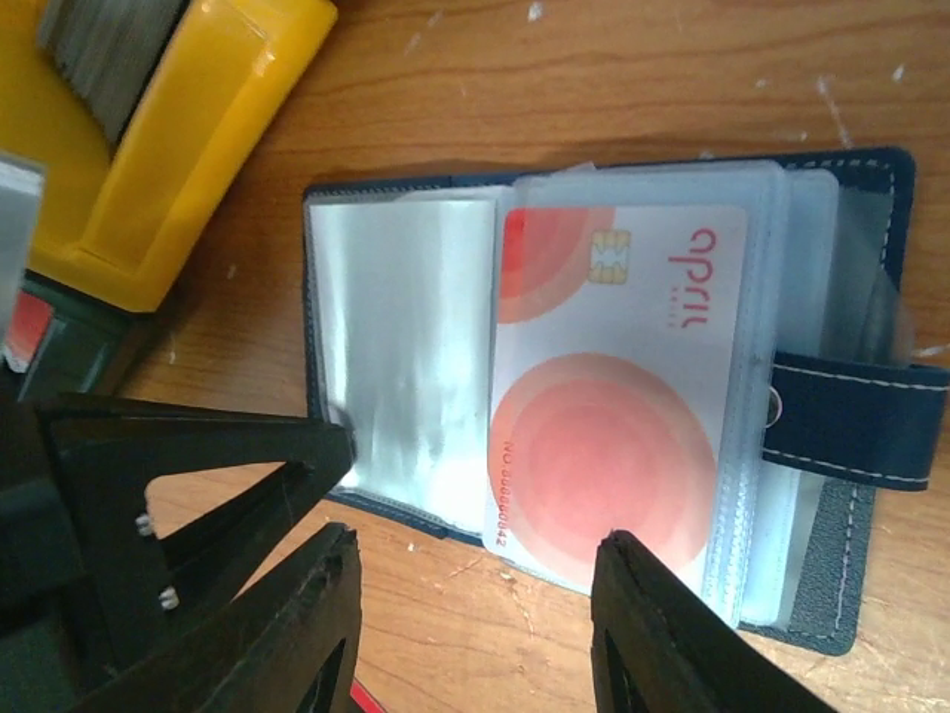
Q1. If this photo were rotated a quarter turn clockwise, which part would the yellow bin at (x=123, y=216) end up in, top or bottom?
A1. Top

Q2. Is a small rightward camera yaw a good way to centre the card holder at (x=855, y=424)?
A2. Yes

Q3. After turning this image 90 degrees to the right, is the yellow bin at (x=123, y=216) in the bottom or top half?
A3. Top

